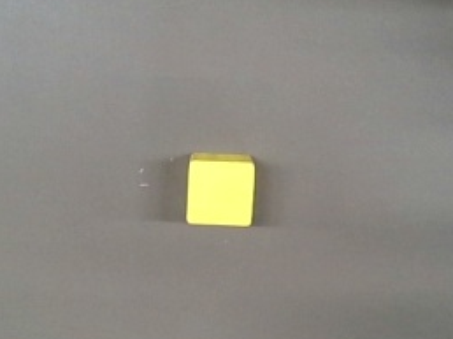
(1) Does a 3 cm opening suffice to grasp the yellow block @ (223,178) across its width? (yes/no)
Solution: no
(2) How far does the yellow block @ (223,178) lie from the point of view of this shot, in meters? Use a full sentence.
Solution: Looking through the camera, the yellow block @ (223,178) is about 0.515 m away.
